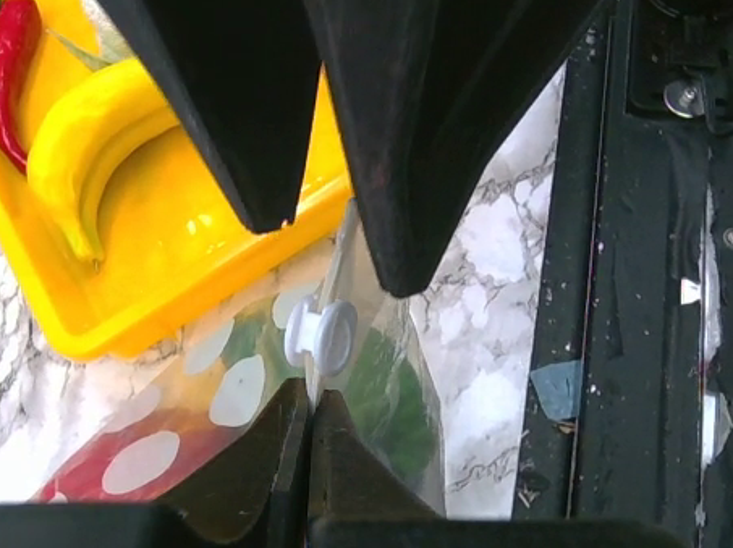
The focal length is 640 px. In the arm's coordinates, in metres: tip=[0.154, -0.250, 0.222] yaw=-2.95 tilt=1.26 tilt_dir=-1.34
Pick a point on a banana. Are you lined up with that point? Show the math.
Banana: pixel (114, 112)
Going straight down, the gripper lands at: (308, 405)
Error right in the picture ≈ -0.137 m
Error up in the picture ≈ 0.212 m
Picture right, in the arm's axes = (cos(yaw), sin(yaw)) = (cos(-2.95), sin(-2.95)) = (-0.982, -0.190)
Picture up, in the arm's axes = (-sin(yaw), cos(yaw)) = (0.190, -0.982)
Move = error right * picture right + error up * picture up = -0.137 * (-0.982, -0.190) + 0.212 * (0.190, -0.982) = (0.175, -0.182) m
Target = tip + move = (0.154, -0.250) + (0.175, -0.182) = (0.329, -0.432) m
Length of the move = sqrt(0.175^2 + (-0.182)^2) = 0.252 m
Lined up (within 0.02 m)? 0.252 >= 0.02, so no
